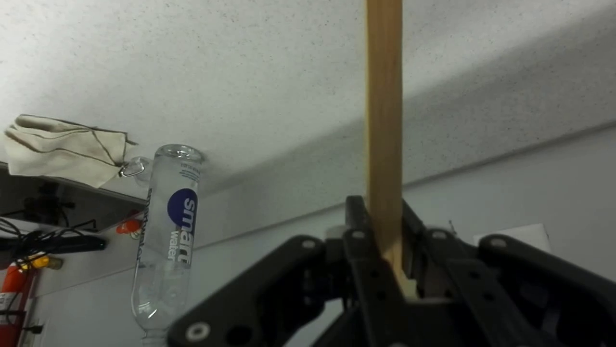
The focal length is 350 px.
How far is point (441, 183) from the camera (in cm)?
43.5
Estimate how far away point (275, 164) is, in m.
0.60
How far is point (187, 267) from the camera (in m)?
0.50
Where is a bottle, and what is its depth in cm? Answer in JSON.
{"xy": [170, 216], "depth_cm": 49.9}
